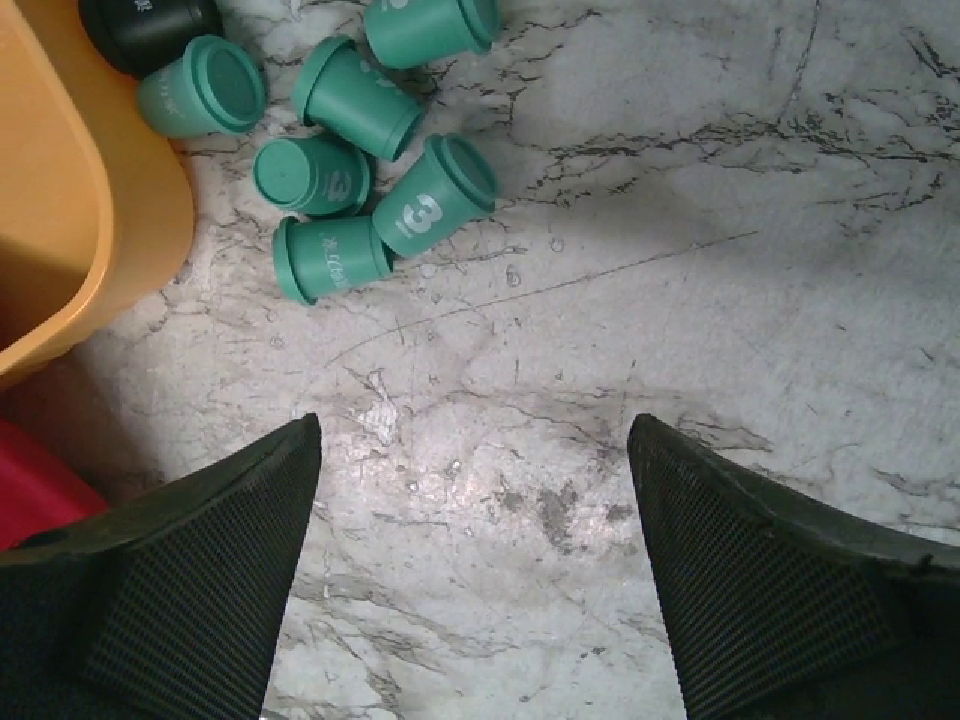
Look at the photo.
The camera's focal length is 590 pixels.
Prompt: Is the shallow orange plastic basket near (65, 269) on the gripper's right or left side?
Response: That's left.

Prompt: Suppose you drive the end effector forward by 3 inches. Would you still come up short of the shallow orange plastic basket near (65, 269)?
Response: yes

